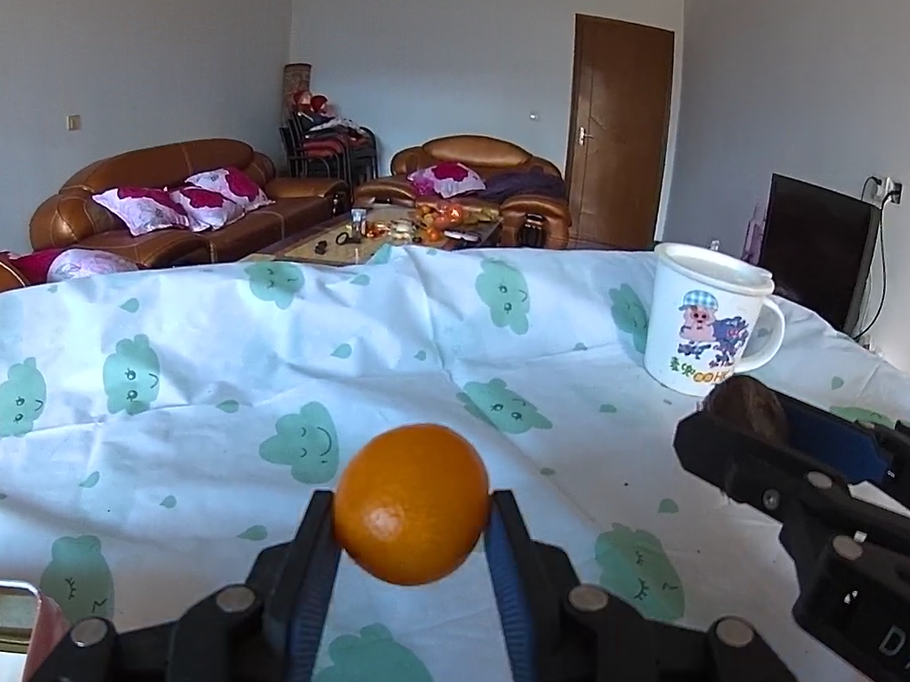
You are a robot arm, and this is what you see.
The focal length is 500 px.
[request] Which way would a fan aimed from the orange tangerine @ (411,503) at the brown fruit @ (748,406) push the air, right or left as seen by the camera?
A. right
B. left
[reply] A.
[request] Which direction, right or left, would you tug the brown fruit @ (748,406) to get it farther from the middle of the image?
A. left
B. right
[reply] B.
